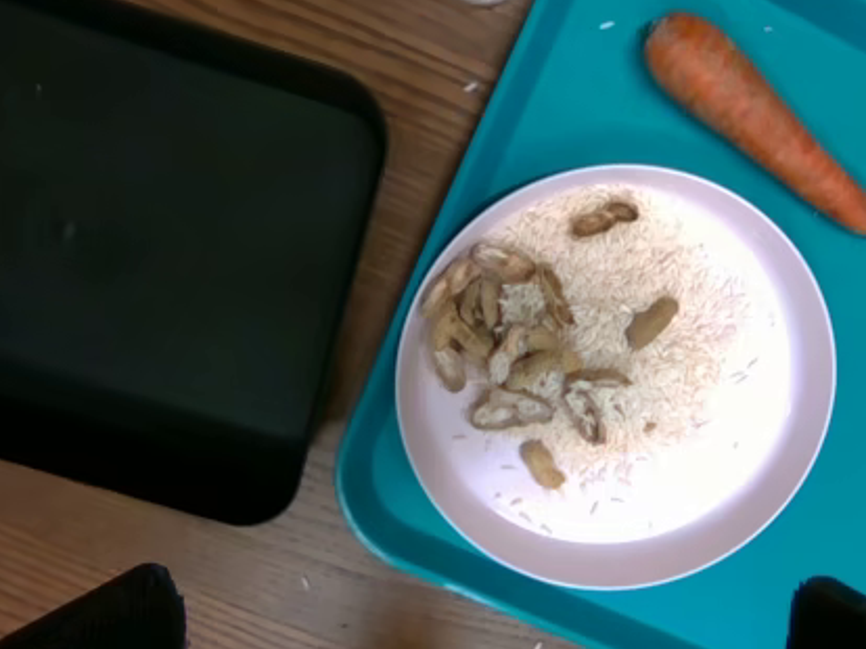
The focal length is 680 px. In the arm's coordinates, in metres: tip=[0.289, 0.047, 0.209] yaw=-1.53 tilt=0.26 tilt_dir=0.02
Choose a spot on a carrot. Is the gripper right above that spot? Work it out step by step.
Carrot: at (705, 74)
Spot straight below the gripper: (482, 351)
Gap right in the picture ≈ 0.083 m
Gap up in the picture ≈ 0.109 m
Picture right, in the arm's axes = (cos(yaw), sin(yaw)) = (cos(-1.53), sin(-1.53)) = (0.041, -0.999)
Picture up, in the arm's axes = (-sin(yaw), cos(yaw)) = (0.999, 0.041)
Move = gap right · picture right + gap up · picture up = 0.083 · (0.041, -0.999) + 0.109 · (0.999, 0.041) = (0.112, -0.078) m
Goal = tip + move = (0.289, 0.047) + (0.112, -0.078) = (0.401, -0.031) m
Length of the move = √(0.112² + (-0.078)²) = 0.136 m
Lined up (within 0.02 m)? 0.136 ≥ 0.02, so no
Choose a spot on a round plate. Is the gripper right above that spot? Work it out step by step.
Round plate: at (595, 562)
Spot straight below the gripper: (482, 351)
Gap right in the picture ≈ 0.054 m
Gap up in the picture ≈ -0.100 m
Picture right, in the arm's axes = (cos(yaw), sin(yaw)) = (cos(-1.53), sin(-1.53)) = (0.041, -0.999)
Picture up, in the arm's axes = (-sin(yaw), cos(yaw)) = (0.999, 0.041)
Move = gap right · picture right + gap up · picture up = 0.054 · (0.041, -0.999) + (-0.100) · (0.999, 0.041) = (-0.098, -0.058) m
Goal = tip + move = (0.289, 0.047) + (-0.098, -0.058) = (0.191, -0.011) m
Length of the move = √((-0.098)² + (-0.058)²) = 0.114 m
Lined up (within 0.02 m)? 0.114 ≥ 0.02, so no
